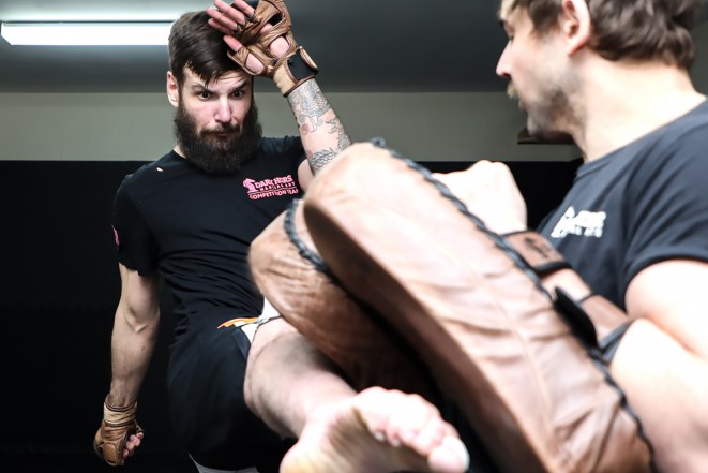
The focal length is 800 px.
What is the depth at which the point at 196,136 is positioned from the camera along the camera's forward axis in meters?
2.29

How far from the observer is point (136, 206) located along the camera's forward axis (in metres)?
2.27

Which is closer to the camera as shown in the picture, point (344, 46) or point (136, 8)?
point (136, 8)

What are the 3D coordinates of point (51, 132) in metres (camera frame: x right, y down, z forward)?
(-2.70, -0.93, 7.16)

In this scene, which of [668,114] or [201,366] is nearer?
[668,114]

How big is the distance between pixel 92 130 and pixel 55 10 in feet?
8.06

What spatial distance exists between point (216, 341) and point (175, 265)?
0.44 m

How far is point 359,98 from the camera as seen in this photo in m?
7.22

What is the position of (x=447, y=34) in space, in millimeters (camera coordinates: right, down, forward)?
(618, -1335, 5336)

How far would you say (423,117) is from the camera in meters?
7.25

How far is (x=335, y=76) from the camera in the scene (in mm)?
6571

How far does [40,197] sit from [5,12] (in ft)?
6.96

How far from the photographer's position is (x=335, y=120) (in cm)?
209

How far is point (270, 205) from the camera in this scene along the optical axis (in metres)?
2.27

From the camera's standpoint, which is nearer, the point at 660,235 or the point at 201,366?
the point at 660,235

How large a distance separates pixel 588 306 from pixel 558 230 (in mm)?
200

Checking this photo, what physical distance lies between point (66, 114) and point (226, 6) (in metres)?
5.60

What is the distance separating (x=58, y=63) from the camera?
239 inches

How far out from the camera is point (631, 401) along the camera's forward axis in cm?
69

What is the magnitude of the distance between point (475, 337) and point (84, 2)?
4537 mm

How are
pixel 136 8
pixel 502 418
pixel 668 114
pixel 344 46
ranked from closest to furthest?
1. pixel 502 418
2. pixel 668 114
3. pixel 136 8
4. pixel 344 46

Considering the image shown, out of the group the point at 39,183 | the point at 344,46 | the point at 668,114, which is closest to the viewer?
the point at 668,114

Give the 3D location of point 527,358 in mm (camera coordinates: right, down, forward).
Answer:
(147, 104, 679)
